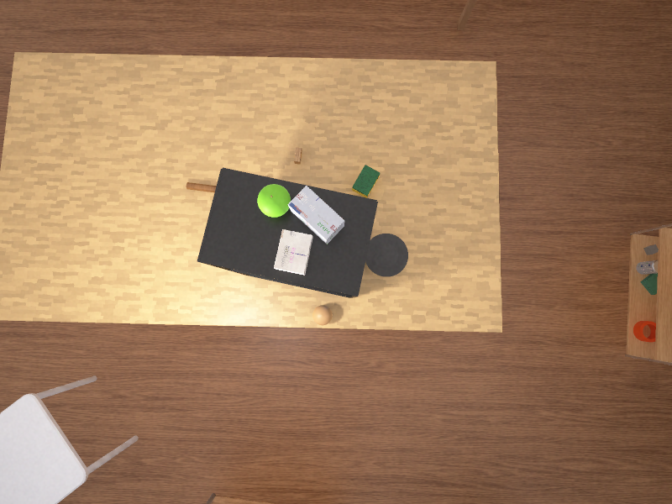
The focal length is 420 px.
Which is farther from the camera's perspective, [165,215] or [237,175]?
[165,215]

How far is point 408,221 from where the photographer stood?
1456 mm

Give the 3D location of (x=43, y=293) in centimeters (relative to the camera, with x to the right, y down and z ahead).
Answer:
(-100.8, 14.3, 143.2)

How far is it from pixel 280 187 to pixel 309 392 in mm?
1548

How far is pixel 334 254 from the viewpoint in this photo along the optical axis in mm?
923

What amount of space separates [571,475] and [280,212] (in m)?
2.175

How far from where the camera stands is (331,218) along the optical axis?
0.865 meters

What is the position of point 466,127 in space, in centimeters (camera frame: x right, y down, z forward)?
(47.0, -44.9, 149.6)

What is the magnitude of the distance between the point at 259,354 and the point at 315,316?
953mm

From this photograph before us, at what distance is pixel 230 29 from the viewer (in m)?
2.407

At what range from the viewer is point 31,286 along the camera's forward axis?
1435 mm

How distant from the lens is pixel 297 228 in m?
0.930

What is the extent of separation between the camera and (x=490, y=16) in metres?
2.410

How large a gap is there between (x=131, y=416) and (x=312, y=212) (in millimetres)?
1887

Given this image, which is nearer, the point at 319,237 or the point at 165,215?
the point at 319,237

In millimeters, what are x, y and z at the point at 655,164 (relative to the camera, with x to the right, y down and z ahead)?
(1769, -486, 2302)

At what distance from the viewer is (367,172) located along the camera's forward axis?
1439 mm

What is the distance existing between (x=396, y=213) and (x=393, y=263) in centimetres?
17.6

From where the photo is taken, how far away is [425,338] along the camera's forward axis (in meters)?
2.196

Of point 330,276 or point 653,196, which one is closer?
point 330,276

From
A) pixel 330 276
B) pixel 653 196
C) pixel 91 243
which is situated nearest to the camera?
pixel 330 276

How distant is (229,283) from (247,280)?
6.1cm

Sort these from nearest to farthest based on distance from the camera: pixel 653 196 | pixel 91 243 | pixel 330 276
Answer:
1. pixel 330 276
2. pixel 91 243
3. pixel 653 196
